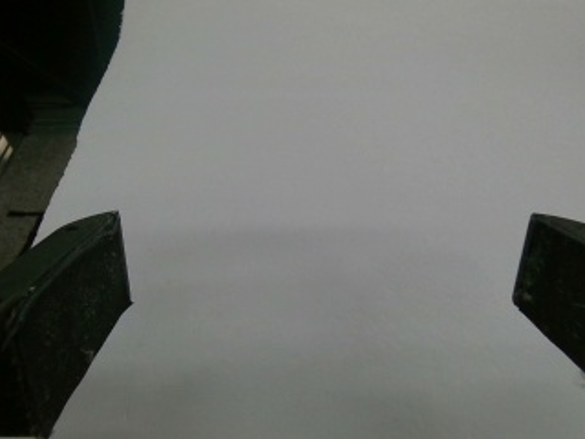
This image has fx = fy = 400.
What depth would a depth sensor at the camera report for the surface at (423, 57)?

10.7 inches from the camera.

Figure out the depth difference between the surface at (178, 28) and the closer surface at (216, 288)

By about 5.2 inches.

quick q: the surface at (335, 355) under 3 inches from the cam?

no

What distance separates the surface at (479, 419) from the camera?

Somewhere near 4.8 inches.

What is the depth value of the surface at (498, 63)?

Roughly 10.7 inches.

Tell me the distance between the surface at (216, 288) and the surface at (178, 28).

Somewhere around 8.5 inches.

